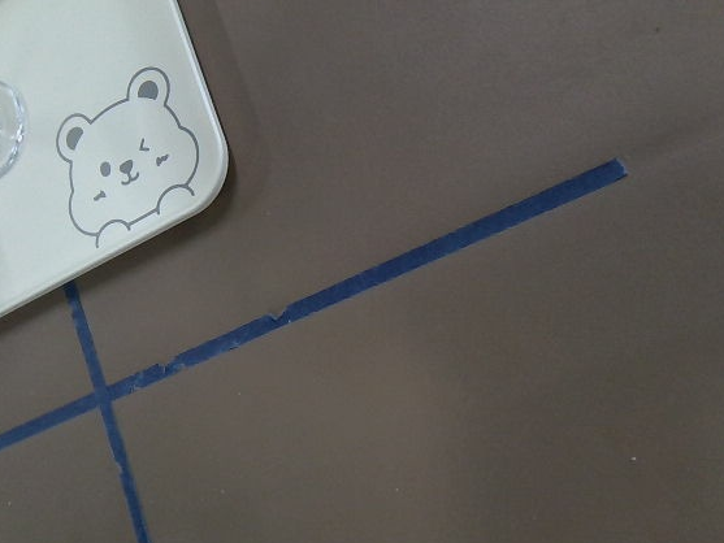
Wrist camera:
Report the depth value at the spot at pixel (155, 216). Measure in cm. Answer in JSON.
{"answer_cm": 36.5}

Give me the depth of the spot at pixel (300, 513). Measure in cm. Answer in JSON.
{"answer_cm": 32.7}

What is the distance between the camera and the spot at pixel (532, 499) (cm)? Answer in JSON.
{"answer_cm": 28.7}

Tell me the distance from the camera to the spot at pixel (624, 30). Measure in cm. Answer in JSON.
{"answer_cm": 28.1}

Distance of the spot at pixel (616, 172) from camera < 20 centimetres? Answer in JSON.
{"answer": false}

